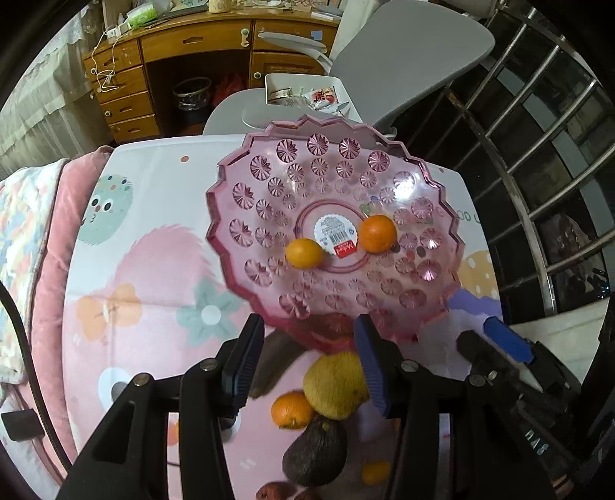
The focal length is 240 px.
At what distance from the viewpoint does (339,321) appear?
0.198 metres

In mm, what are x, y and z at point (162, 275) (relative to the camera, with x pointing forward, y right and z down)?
(228, -159, 16)

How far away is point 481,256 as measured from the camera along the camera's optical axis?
1.063 feet

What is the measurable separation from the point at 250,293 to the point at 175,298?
0.111 m

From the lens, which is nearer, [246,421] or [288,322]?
[288,322]

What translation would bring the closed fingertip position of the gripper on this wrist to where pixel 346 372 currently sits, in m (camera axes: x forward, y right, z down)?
(0.039, 0.031, 0.051)

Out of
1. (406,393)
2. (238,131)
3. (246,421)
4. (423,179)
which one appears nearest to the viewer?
(406,393)

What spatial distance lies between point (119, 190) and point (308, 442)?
0.382m

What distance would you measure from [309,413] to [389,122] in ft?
1.681

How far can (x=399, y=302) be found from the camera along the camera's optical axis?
221mm

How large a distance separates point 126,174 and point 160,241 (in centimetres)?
14.6

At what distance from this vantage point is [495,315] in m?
0.290

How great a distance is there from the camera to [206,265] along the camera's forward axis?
0.242 metres

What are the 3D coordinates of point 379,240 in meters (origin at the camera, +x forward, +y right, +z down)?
(0.242, 0.077, -0.022)

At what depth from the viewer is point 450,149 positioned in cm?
53.3

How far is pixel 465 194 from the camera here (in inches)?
14.61

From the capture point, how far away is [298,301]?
0.207m

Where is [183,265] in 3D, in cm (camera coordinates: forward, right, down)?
(23.7, -13.5, 0.4)

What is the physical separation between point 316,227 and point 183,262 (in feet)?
0.522

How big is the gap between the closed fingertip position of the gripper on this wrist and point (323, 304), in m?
0.089

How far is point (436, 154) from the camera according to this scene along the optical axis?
0.599m

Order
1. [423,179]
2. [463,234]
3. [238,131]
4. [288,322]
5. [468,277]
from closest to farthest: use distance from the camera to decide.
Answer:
[288,322], [423,179], [468,277], [463,234], [238,131]

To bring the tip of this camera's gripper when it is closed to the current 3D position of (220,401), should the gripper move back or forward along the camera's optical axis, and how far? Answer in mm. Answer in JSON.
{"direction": "back", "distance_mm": 64}

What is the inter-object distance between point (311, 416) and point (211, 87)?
1501mm

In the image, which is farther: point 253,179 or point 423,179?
point 423,179

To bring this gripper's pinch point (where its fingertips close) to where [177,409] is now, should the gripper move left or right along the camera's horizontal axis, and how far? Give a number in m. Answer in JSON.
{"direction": "left", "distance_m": 0.046}

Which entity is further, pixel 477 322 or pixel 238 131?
pixel 238 131
